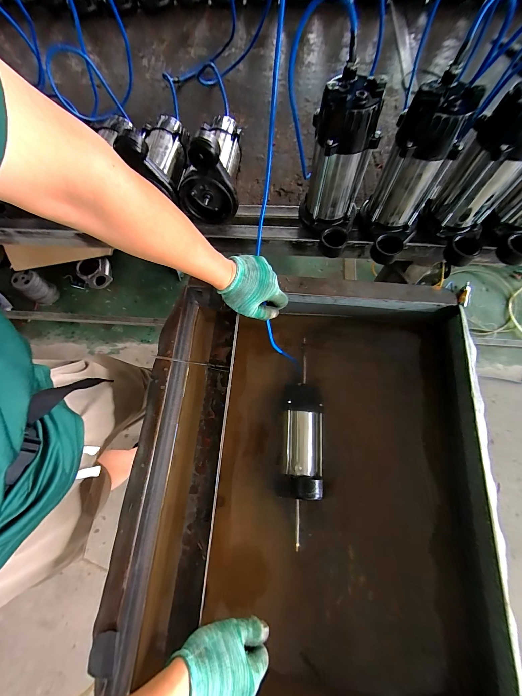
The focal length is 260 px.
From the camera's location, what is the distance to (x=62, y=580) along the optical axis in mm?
1033

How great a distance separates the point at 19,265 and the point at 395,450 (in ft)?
5.730

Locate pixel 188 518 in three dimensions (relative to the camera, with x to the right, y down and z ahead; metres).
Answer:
(-0.114, 0.269, 0.412)

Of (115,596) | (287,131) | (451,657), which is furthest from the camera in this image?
(287,131)

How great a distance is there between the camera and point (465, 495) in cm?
48.8

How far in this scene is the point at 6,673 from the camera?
0.939 m

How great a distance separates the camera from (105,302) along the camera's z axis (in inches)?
56.61

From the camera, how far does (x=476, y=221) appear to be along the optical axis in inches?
20.73

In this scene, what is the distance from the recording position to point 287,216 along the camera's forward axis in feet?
2.004

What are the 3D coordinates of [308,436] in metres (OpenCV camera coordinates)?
(0.102, 0.189, 0.561)

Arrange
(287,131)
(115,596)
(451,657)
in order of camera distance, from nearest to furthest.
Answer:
(115,596) → (451,657) → (287,131)

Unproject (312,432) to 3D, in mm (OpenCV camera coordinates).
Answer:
(112, 182, 567)

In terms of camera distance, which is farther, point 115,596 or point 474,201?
point 474,201

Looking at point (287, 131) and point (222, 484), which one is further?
point (287, 131)

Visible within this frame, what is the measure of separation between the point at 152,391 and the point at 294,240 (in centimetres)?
43.4

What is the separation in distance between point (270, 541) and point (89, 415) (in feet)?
1.500

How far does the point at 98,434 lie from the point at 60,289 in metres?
1.361

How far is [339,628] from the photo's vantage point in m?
0.504

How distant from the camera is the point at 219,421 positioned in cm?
45.8

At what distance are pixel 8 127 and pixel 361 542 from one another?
77.1cm

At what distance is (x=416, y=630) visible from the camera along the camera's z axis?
0.468 metres

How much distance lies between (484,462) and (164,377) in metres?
0.572
